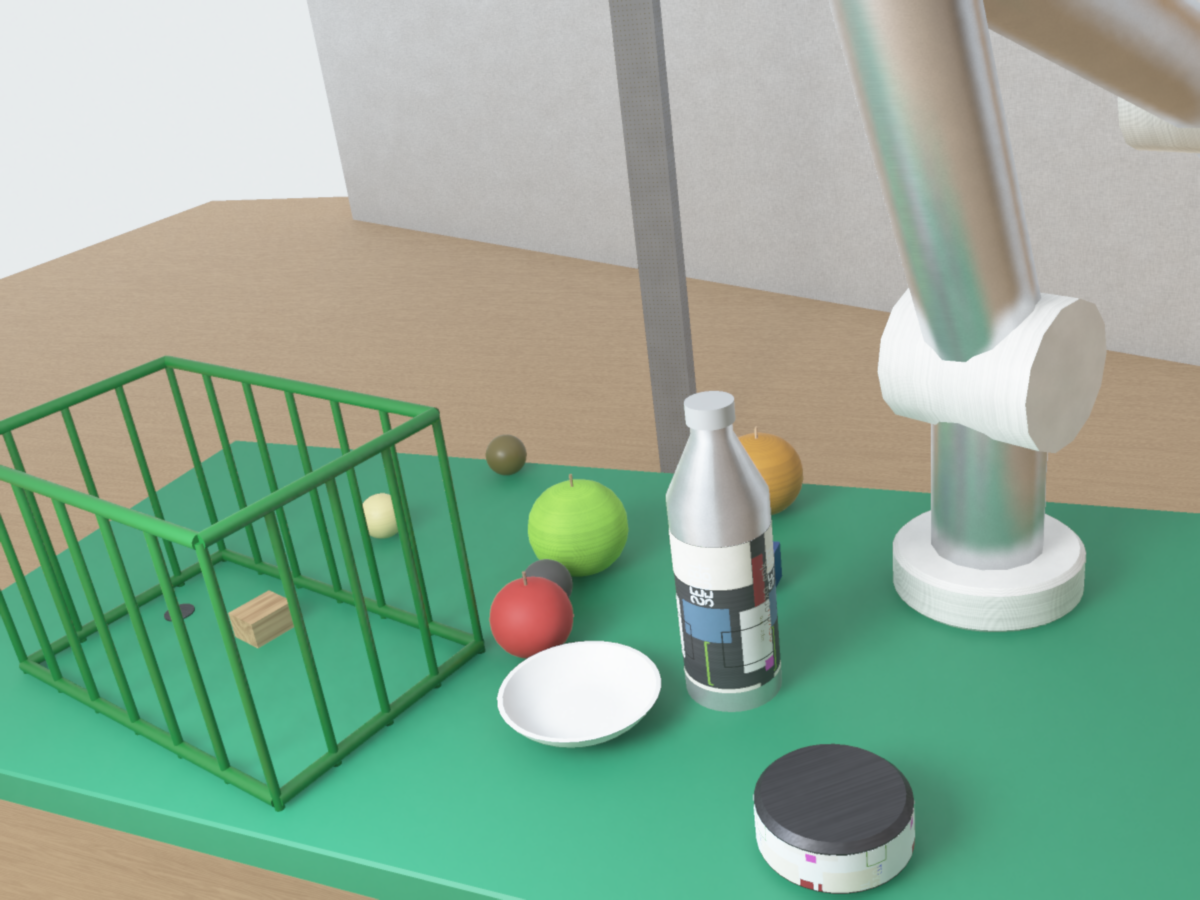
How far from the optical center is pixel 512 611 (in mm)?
801

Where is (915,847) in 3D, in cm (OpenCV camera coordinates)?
(17.1, 21.5, 62.2)

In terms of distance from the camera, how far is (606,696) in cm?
77.0

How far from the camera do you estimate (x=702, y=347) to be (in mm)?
3436

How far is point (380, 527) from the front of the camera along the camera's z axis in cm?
100.6

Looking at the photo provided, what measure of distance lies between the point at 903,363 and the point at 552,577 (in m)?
0.299

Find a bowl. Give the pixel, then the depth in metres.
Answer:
[579,693], 0.777 metres

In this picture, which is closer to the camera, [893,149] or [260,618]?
[893,149]

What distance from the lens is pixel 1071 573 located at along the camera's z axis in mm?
785

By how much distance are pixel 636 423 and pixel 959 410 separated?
2.232 m

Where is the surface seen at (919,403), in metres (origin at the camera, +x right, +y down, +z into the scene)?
(0.214, -0.031, 0.772)

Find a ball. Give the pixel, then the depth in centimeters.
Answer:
(380, 516), 100.4 centimeters

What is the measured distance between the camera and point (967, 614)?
0.787 m

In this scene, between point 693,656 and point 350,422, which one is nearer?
point 693,656

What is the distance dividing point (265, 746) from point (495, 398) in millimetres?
2591

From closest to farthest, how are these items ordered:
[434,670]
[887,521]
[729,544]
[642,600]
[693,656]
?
[729,544]
[693,656]
[434,670]
[642,600]
[887,521]

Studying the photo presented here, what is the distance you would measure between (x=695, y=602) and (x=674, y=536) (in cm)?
4.4

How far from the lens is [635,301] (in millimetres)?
3934

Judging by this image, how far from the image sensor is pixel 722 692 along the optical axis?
74.1cm
